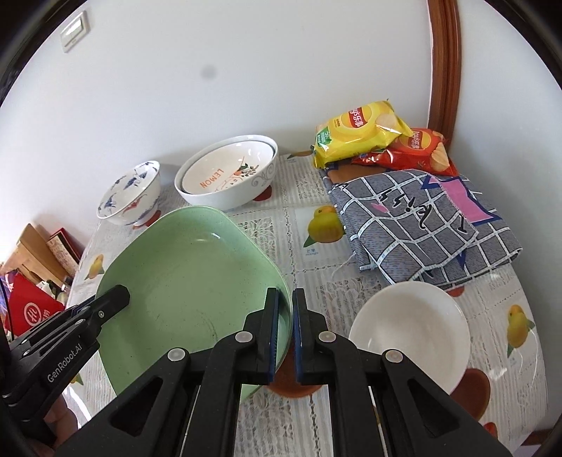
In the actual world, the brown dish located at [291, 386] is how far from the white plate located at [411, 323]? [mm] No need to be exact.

138 mm

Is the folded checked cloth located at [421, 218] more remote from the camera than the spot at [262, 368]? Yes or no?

Yes

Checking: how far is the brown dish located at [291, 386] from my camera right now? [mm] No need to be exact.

170 mm

